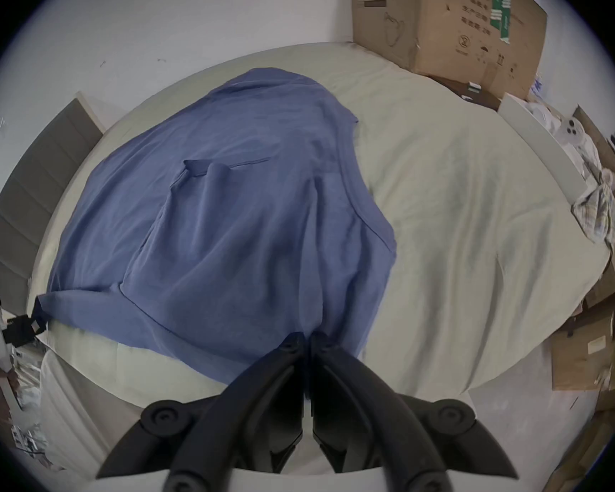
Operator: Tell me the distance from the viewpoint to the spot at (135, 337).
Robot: 16.1 centimetres
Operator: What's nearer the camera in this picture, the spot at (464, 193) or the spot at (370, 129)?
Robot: the spot at (464, 193)
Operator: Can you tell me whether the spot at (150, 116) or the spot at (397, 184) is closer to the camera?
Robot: the spot at (397, 184)
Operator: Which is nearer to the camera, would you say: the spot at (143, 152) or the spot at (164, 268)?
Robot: the spot at (164, 268)
